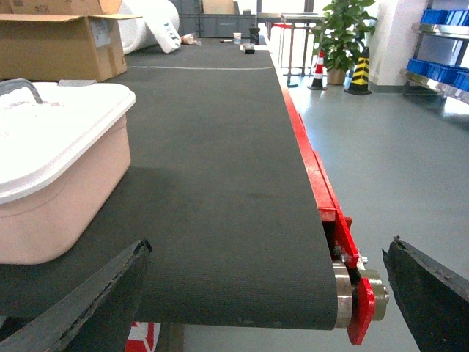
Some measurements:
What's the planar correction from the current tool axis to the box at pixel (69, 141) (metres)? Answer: 0.208 to the left, 0.057 down
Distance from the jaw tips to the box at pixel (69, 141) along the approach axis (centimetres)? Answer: 23.4
